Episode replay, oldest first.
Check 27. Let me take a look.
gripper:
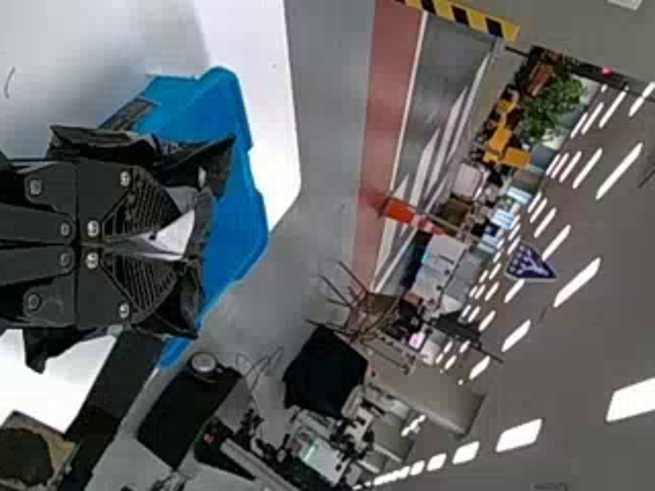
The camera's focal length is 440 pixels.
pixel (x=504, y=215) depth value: 8.85 meters.
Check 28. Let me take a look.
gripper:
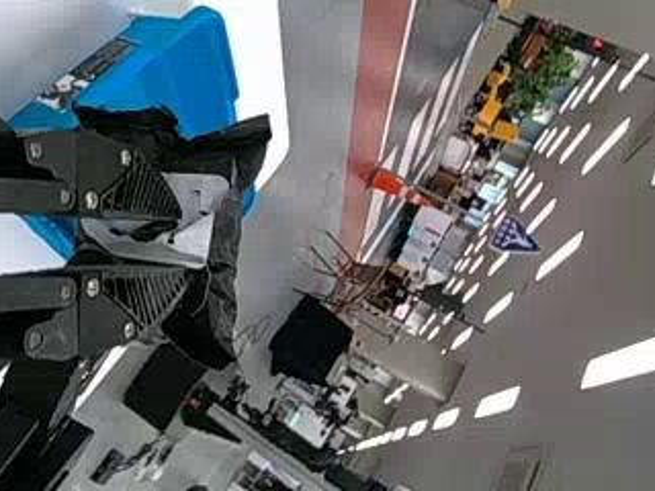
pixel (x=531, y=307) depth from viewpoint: 5.63 meters.
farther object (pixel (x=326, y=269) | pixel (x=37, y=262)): Pixel (x=326, y=269).
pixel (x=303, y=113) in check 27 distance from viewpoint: 2.41 meters.
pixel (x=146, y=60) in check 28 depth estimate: 0.34 meters.
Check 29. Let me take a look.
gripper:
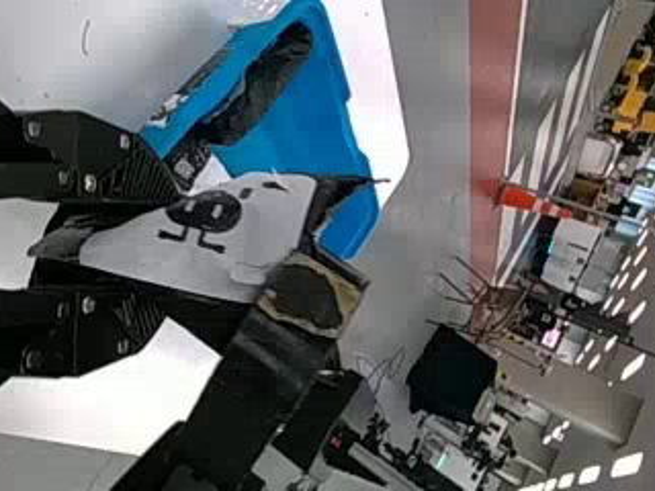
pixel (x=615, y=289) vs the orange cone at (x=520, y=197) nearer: The orange cone at (x=520, y=197).
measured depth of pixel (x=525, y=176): 5.24 meters.
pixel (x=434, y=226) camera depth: 3.41 meters.
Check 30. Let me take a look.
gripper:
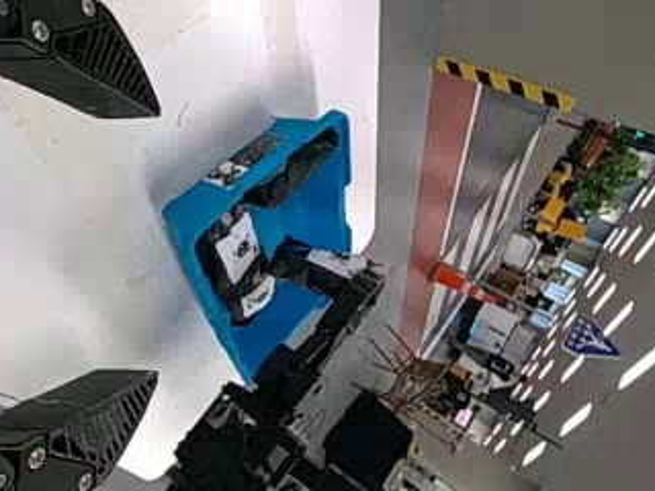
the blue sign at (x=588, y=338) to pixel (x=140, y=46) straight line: 4.78 meters.
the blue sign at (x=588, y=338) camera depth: 4.20 meters.
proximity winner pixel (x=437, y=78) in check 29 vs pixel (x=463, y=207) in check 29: Pixel (x=437, y=78) in check 29.
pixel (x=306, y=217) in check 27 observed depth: 3.14 meters.
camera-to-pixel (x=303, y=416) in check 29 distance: 2.26 meters.
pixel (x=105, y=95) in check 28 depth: 0.33 meters.
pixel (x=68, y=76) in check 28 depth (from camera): 0.35 meters.
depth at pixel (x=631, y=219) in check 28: 4.55 meters.
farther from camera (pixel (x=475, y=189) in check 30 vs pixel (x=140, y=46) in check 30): Pixel (x=475, y=189) in check 30.
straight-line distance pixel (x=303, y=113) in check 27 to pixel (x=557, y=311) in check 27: 4.67 meters.
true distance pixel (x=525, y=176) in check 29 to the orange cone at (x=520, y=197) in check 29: 1.00 meters.
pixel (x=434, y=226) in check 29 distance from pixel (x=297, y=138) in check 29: 3.04 meters.
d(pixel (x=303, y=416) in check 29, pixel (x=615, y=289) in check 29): 6.89 meters.
